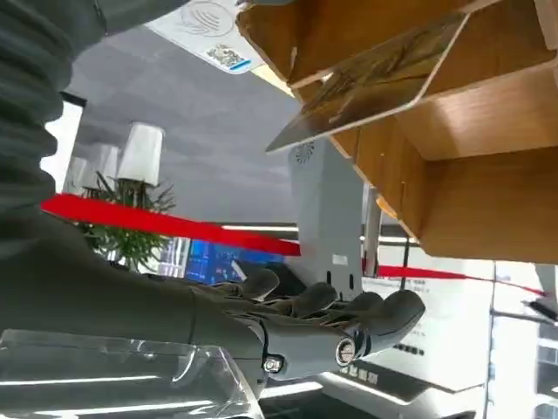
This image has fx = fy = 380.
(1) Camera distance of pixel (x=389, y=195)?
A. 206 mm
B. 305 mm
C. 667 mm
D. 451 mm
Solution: A
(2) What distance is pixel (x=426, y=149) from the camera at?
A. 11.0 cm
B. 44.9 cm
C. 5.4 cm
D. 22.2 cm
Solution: D
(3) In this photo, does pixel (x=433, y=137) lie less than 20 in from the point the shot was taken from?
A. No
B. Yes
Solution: B
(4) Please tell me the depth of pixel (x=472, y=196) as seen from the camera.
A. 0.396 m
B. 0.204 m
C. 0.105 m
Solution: B
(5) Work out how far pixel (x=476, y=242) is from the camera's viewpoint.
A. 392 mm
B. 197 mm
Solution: B
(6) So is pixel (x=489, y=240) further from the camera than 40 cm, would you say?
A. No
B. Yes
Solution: A
